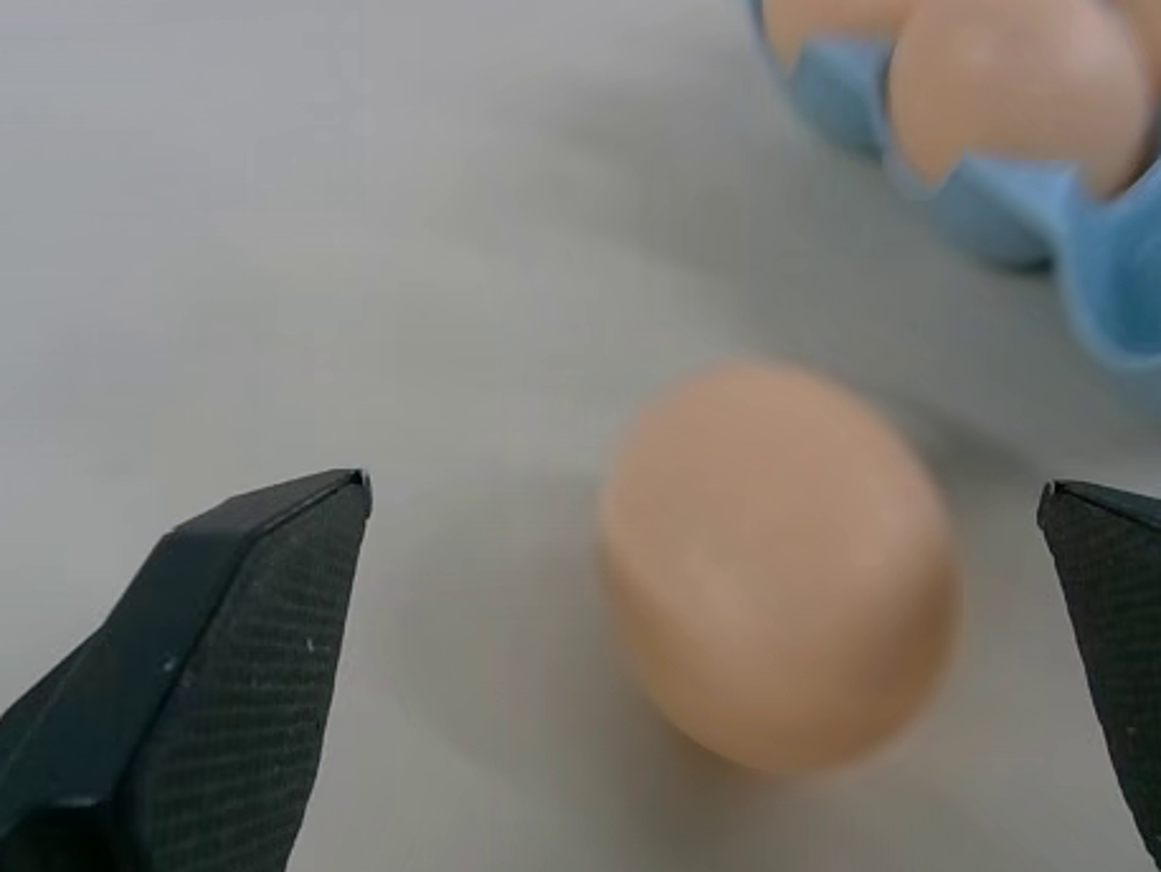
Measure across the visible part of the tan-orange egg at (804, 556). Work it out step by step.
True span: about 4.0 cm
Edge pixels: (616, 627), (944, 504)
Span in pixels = sqrt((944 - 616)^2 + (627 - 504)^2) = 350 px
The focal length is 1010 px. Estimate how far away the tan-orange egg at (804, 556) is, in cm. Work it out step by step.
Depth = focal length * true span / span in pixels = 1010 * 4.0 / 350 = 11.5 cm
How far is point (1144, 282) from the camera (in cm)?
15.7
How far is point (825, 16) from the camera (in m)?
0.190
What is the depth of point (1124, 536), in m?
0.088
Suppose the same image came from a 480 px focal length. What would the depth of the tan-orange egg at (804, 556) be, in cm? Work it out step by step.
Depth = focal length * true span / span in pixels = 480 * 4.0 / 350 = 5.5 cm
